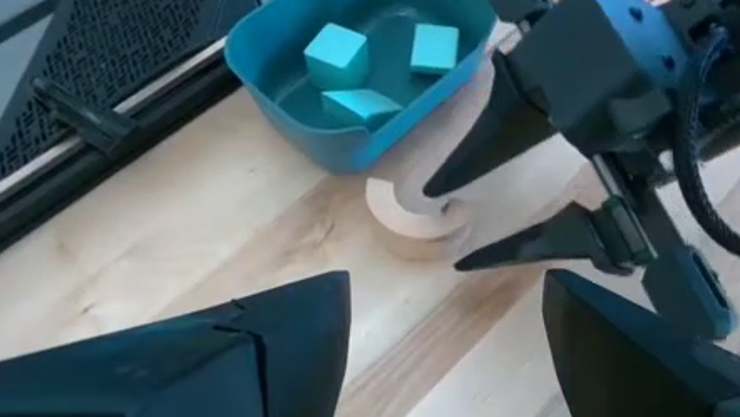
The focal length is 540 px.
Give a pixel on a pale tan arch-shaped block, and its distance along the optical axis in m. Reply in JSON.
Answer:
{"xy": [400, 218], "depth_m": 0.301}

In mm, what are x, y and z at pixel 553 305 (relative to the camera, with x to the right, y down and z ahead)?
(33, 18, 97)

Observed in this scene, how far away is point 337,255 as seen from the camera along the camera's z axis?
310mm

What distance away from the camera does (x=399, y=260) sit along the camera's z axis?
1.004 ft

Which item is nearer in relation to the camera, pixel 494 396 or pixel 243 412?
pixel 243 412

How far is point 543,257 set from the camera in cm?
22.9

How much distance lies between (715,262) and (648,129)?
0.154 meters

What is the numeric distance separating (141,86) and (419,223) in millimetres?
205

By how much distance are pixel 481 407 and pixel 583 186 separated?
0.471 feet

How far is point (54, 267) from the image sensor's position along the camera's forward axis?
0.318m

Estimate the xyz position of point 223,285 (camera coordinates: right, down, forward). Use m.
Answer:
(-0.081, 0.043, 0.306)

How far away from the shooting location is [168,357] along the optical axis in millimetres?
54

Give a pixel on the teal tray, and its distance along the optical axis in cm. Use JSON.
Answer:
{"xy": [277, 54], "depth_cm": 34.3}

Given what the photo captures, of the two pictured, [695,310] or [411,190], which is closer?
[695,310]

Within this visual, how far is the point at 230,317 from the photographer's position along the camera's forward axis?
0.073 m

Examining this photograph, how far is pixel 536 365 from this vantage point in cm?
27.4

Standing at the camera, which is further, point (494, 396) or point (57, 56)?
point (57, 56)

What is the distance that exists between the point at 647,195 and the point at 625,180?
10 mm

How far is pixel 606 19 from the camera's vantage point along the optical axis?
185 mm
